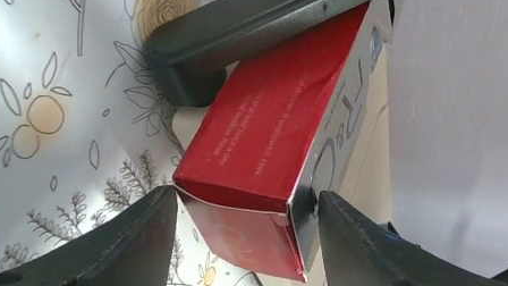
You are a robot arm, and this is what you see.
The left/right gap between the gripper fingers and the red toothpaste carton located at (272,145) measures 8 millimeters to the right.
